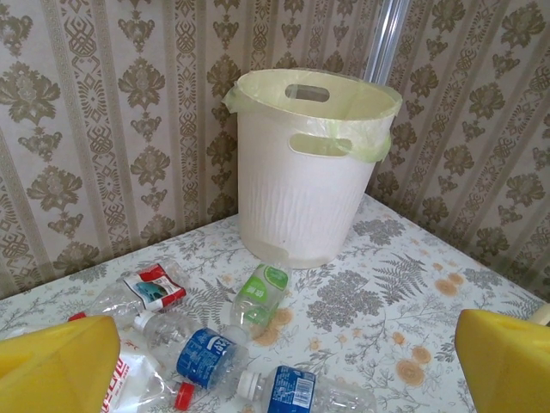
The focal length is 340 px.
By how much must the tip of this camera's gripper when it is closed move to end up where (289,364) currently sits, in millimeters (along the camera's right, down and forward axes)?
(14, 188, 377)

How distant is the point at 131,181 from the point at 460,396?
1.931 feet

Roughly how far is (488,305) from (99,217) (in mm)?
701

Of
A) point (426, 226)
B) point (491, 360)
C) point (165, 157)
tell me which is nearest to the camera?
point (491, 360)

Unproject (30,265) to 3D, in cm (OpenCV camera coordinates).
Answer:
(-37.8, 8.9, 50.6)

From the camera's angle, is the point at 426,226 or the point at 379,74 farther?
the point at 426,226

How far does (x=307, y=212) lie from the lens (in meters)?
0.536

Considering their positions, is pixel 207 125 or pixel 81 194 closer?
pixel 81 194

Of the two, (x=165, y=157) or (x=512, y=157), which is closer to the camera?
(x=165, y=157)

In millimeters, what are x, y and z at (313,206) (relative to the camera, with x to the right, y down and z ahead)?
(56, 0, 529)

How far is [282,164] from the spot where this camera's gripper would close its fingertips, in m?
0.411

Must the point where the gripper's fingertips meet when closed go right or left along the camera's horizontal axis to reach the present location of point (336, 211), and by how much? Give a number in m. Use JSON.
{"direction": "right", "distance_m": 0.094}

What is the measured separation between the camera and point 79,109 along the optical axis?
1.466 ft

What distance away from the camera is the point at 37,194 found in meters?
0.464

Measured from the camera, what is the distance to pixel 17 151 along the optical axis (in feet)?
1.387

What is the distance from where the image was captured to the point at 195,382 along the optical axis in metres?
0.407

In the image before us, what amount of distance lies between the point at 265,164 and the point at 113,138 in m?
0.230

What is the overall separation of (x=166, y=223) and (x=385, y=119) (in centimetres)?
43.2

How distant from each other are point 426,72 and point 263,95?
39.1cm

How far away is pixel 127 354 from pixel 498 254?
761 millimetres

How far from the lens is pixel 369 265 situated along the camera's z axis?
2.163 feet

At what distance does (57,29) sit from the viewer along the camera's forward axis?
15.31 inches

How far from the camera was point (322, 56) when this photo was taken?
695 mm

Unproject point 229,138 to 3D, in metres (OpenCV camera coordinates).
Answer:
(-0.092, -0.132, 0.643)

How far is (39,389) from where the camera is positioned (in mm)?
67

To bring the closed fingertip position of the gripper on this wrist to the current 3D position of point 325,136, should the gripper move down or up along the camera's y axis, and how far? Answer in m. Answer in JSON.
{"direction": "up", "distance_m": 0.129}

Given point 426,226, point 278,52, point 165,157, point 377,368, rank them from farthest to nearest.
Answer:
point 426,226
point 278,52
point 165,157
point 377,368
